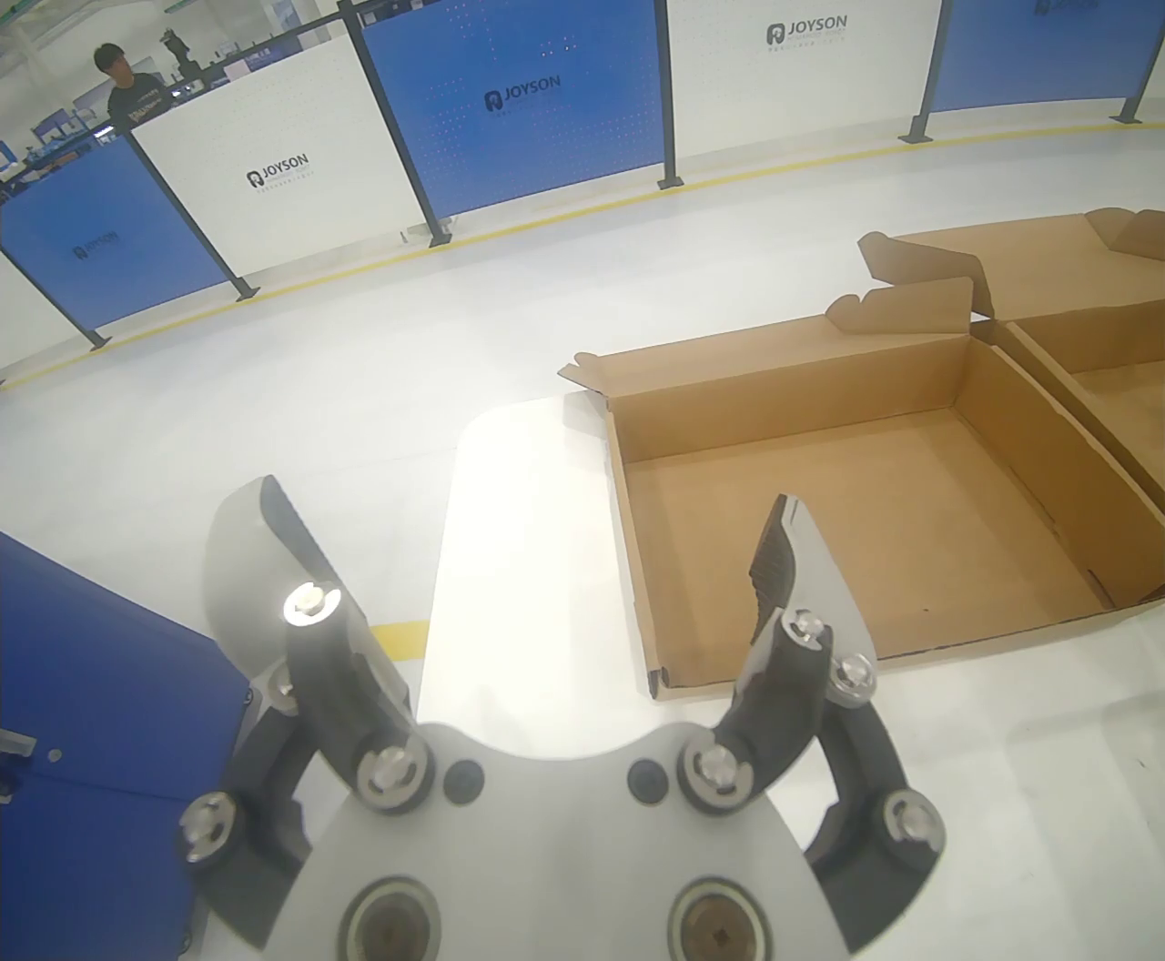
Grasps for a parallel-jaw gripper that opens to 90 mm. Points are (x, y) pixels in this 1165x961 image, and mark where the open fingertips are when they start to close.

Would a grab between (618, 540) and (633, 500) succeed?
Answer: No

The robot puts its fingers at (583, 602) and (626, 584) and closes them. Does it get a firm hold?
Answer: No

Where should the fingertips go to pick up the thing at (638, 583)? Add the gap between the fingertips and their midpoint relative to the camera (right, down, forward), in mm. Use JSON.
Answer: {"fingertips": [[609, 547], [650, 532]], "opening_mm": 32, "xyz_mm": [47, 44, 317]}

